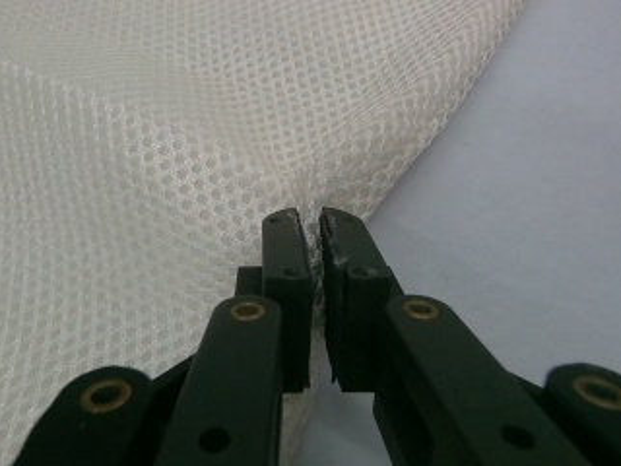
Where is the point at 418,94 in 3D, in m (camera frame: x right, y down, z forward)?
(0.030, -0.039, 0.122)

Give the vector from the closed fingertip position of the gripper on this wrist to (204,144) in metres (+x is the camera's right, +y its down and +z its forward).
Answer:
(-0.031, -0.031, 0.003)

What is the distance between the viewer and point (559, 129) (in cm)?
13.8

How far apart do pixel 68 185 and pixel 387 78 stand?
0.333 feet

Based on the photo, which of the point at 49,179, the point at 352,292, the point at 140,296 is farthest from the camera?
the point at 49,179

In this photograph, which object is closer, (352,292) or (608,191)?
(352,292)

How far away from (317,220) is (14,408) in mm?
80

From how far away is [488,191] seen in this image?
130 millimetres

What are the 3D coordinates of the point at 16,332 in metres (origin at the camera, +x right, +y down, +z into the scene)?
(-0.071, 0.024, 0.097)

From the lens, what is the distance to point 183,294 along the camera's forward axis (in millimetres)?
99

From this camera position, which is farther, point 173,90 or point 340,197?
point 173,90

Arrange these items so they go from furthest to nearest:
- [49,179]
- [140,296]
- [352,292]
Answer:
[49,179] → [140,296] → [352,292]

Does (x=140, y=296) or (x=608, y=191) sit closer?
(x=140, y=296)

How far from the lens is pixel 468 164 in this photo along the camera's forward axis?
0.439 ft

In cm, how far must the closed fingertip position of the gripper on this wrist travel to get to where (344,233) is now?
2.5

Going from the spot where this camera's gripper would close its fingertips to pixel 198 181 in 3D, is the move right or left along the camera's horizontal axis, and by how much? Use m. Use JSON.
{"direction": "left", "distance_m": 0.032}

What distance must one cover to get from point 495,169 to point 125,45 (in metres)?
0.141

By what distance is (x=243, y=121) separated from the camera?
13.1 cm

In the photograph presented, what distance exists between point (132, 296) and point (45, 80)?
0.097 metres

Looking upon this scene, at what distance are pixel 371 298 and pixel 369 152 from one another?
49 millimetres

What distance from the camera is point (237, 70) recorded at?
5.73 inches

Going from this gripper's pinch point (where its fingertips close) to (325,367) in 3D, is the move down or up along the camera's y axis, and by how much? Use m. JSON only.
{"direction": "down", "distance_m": 0.023}

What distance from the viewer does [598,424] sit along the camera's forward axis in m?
0.053

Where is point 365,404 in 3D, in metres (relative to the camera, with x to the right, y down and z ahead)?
(0.013, 0.042, 0.105)

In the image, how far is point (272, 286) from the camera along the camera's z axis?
0.075 meters

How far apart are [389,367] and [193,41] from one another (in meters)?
0.141

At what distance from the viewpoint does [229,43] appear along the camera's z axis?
0.154 meters
